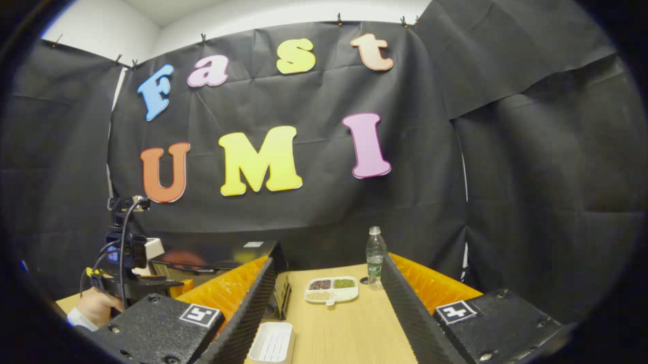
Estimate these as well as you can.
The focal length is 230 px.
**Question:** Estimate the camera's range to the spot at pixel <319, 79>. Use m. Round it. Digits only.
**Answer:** 0.93

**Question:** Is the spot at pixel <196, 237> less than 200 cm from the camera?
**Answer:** Yes

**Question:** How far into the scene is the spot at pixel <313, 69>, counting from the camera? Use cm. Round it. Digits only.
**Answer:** 93

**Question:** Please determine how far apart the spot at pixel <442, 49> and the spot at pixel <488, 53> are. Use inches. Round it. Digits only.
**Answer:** 13

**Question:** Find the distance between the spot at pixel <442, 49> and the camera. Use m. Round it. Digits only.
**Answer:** 0.78

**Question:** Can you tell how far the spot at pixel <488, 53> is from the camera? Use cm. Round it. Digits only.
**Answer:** 52

